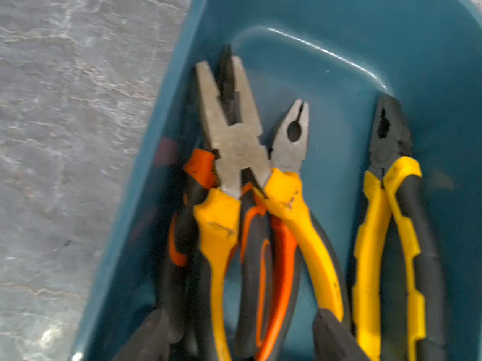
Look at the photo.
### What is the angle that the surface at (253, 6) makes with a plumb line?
9°

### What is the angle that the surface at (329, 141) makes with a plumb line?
89°

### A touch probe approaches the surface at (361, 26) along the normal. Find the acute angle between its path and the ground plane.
13°

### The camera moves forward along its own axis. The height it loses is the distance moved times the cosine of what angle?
15°

